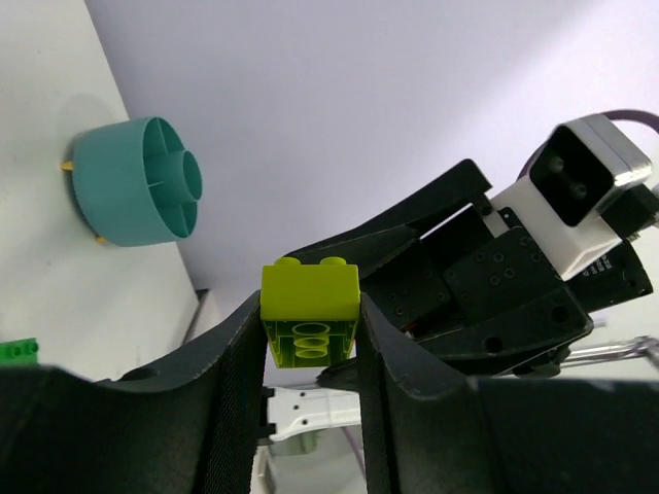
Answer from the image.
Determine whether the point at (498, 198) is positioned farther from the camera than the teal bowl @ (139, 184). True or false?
False
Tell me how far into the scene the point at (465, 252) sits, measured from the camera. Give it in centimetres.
Approximately 23.4 cm
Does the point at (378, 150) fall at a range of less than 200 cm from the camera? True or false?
True
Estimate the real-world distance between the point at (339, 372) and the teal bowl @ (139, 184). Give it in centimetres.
Approximately 33.7 cm
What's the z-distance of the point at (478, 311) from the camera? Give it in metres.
Approximately 0.212 m
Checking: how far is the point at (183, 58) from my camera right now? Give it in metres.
Approximately 0.592 m
